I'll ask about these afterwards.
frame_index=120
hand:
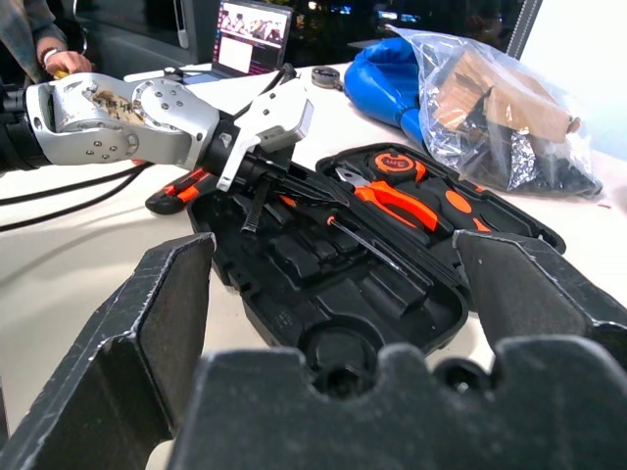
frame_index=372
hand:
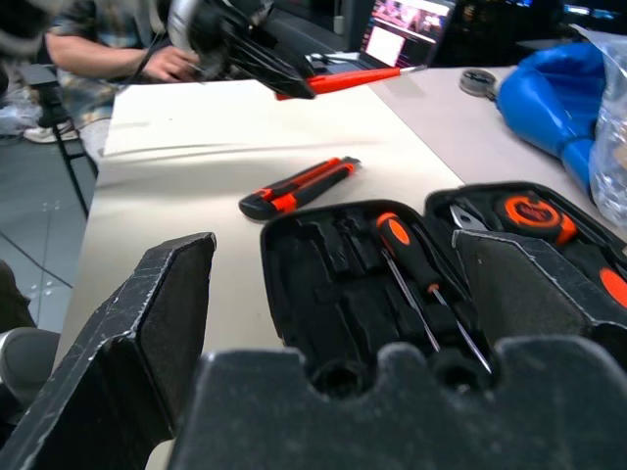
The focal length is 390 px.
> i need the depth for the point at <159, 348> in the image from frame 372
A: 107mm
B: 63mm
B
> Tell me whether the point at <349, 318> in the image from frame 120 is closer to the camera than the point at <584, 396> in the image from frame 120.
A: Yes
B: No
B
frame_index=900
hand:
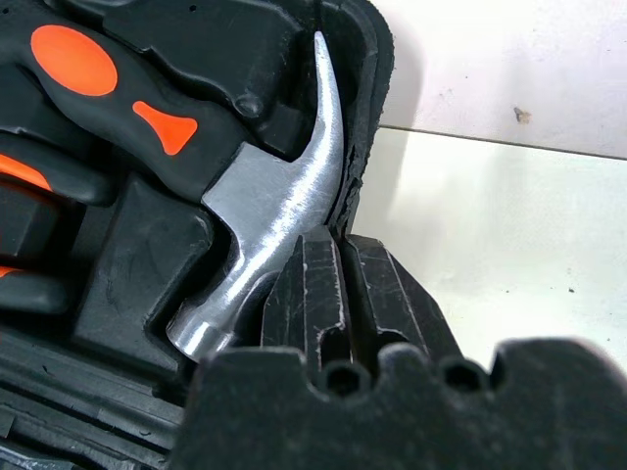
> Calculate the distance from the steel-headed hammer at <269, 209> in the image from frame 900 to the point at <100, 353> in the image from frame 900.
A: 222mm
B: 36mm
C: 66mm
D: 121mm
C
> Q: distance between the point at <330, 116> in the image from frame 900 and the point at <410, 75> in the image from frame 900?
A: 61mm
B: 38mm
B
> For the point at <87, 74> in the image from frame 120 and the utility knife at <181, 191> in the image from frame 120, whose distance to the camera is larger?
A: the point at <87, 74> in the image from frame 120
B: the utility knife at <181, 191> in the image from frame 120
B
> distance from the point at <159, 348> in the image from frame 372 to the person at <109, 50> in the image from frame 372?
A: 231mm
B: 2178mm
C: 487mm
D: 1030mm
D
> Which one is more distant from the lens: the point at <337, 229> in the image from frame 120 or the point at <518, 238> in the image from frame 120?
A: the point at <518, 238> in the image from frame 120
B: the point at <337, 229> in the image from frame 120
B
